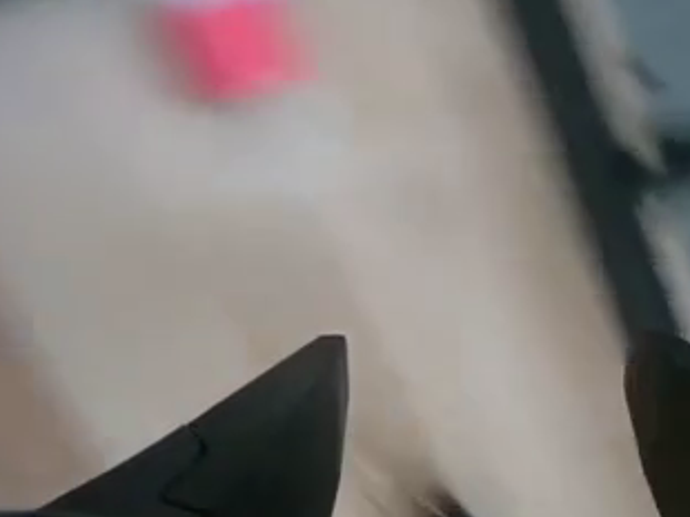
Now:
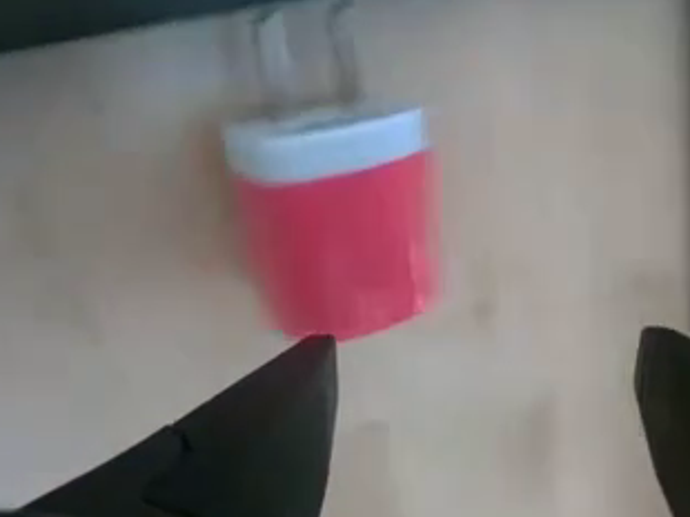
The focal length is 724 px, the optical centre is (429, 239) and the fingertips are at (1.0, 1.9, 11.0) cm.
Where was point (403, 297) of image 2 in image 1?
[283, 68]
